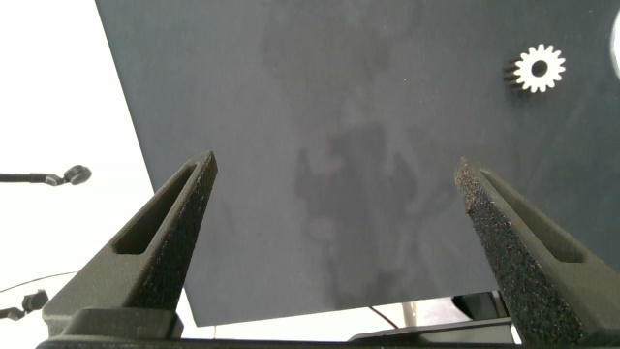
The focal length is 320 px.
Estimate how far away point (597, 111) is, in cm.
30.8
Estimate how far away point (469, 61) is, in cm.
31.7
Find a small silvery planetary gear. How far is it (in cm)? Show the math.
Pixel: (533, 73)
Endpoints: (521, 54), (554, 87)
Apparent span = √((554 − 521)² + (87 − 54)²) = 47 px
Actual span ≈ 4.3 cm
Depth = focal length × actual span / apparent span = 320 × 4.3 / 47 = 29.3 cm
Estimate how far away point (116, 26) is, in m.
0.363
